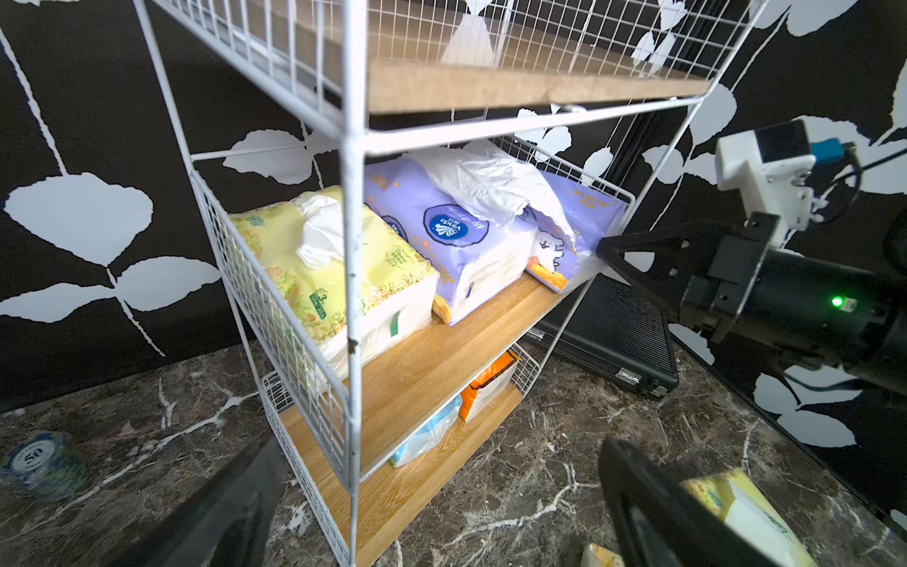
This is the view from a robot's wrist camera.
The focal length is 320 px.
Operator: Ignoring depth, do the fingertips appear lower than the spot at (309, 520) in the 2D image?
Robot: no
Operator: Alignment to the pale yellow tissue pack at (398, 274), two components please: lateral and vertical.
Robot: 1.1 inches to the left, 0.0 inches up
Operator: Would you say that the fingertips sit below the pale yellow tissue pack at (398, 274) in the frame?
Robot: yes
